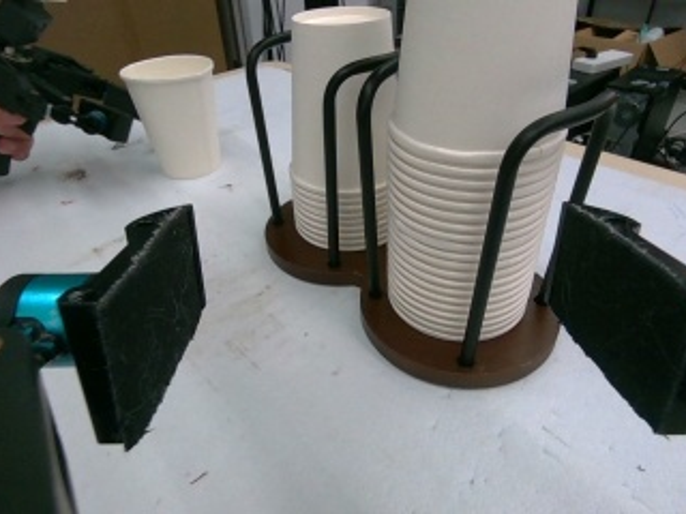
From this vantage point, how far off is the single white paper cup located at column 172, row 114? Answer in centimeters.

37.4

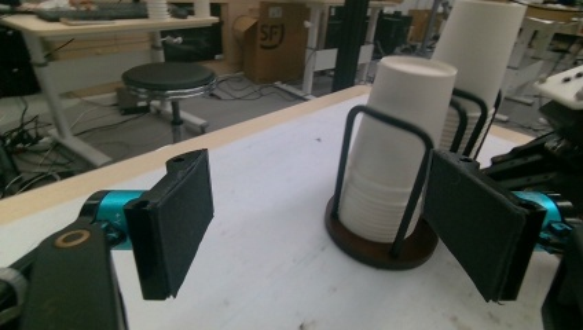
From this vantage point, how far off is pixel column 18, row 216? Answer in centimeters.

27.5

